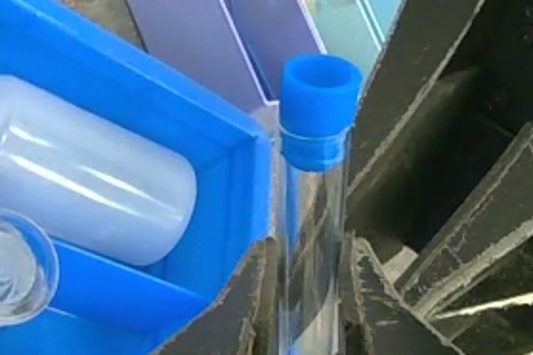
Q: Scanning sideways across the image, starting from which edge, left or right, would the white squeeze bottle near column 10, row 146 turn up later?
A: right
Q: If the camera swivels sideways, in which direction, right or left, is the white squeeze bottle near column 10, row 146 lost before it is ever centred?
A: right
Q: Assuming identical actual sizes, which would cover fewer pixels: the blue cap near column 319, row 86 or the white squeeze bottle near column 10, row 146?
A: the white squeeze bottle
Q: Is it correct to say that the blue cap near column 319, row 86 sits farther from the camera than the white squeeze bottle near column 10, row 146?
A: no
